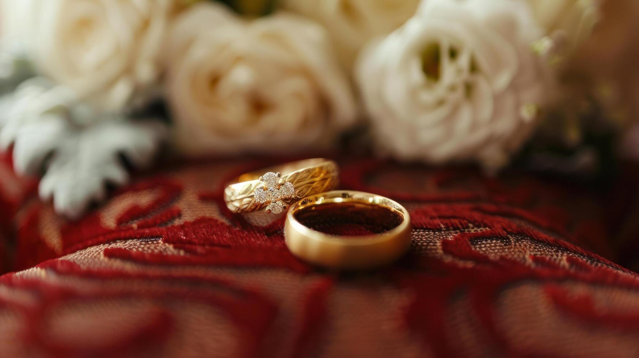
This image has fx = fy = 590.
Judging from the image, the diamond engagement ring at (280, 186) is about 0.9 inches long.
